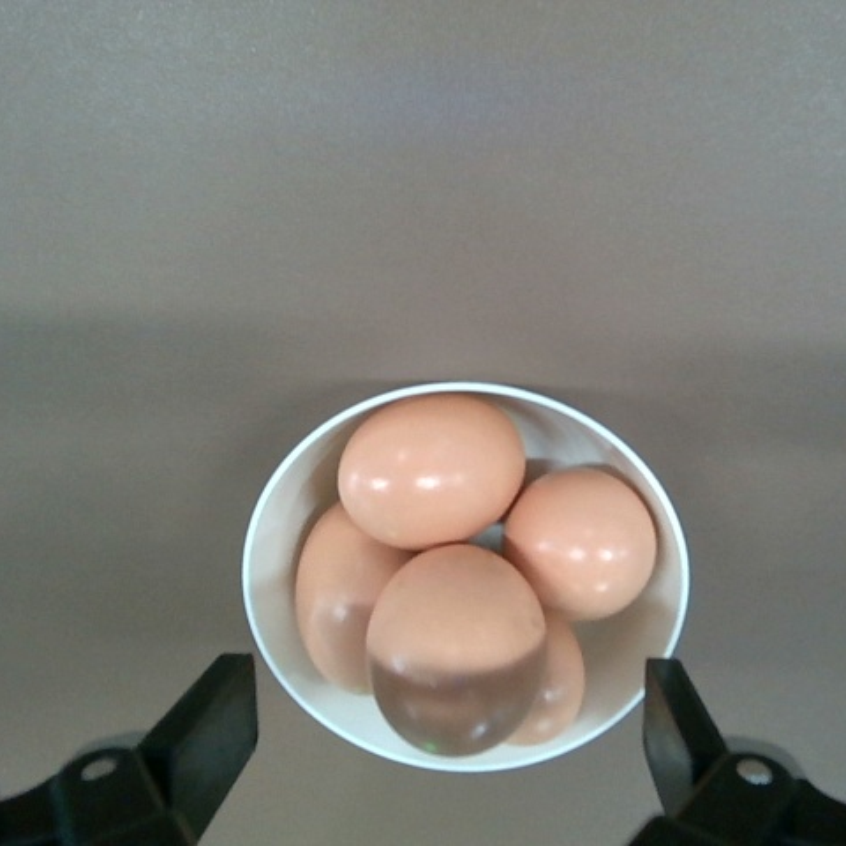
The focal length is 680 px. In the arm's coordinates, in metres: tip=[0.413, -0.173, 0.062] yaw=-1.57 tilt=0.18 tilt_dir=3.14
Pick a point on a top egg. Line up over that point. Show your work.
Top egg: pixel (457, 644)
Going straight down, the gripper lands at: (456, 674)
Error right in the picture ≈ 0.001 m
Error up in the picture ≈ 0.012 m
Picture right, in the arm's axes = (cos(yaw), sin(yaw)) = (cos(-1.57), sin(-1.57)) = (0.001, -1.000)
Picture up, in the arm's axes = (-sin(yaw), cos(yaw)) = (1.000, 0.001)
Move = error right * picture right + error up * picture up = 0.001 * (0.001, -1.000) + 0.012 * (1.000, 0.001) = (0.012, -0.001) m
Goal = tip + move = (0.413, -0.173) + (0.012, -0.001) = (0.425, -0.174) m
Distance to move = sqrt(0.012^2 + (-0.001)^2) = 0.012 m
Lined up already (within 0.02 m)? 0.012 < 0.02, so yes
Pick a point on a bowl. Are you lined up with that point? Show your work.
Bowl: pixel (281, 512)
Going straight down, the gripper lands at: (456, 674)
Error right in the picture ≈ -0.048 m
Error up in the picture ≈ 0.029 m
Picture right, in the arm's axes = (cos(yaw), sin(yaw)) = (cos(-1.57), sin(-1.57)) = (0.001, -1.000)
Picture up, in the arm's axes = (-sin(yaw), cos(yaw)) = (1.000, 0.001)
Move = error right * picture right + error up * picture up = -0.048 * (0.001, -1.000) + 0.029 * (1.000, 0.001) = (0.029, 0.048) m
Goal = tip + move = (0.413, -0.173) + (0.029, 0.048) = (0.442, -0.125) m
Distance to move = sqrt(0.029^2 + 0.048^2) = 0.056 m
Lined up (within 0.02 m)? 0.056 >= 0.02, so no
